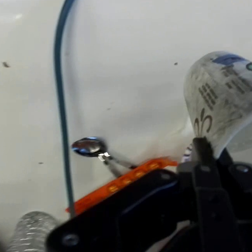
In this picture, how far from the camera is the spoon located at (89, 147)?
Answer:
0.434 metres
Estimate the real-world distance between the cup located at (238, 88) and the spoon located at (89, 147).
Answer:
0.301 metres
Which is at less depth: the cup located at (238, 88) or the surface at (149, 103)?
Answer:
the cup located at (238, 88)
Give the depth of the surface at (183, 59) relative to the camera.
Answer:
0.379 metres
